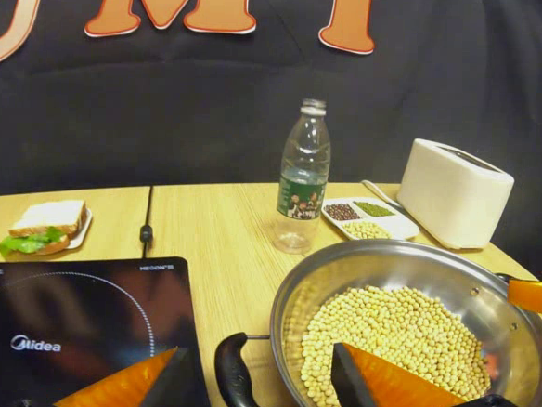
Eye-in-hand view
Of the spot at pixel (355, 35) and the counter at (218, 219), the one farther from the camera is the spot at pixel (355, 35).
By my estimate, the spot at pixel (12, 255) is 296 millimetres from the camera.
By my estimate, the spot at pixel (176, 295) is 240 millimetres from the camera.
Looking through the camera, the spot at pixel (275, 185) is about 640 millimetres away.
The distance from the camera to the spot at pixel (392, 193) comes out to 658 millimetres.
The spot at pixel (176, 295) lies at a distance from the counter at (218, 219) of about 246 millimetres.
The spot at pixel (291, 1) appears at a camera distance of 535 millimetres.
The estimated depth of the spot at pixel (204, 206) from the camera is 512 millimetres.
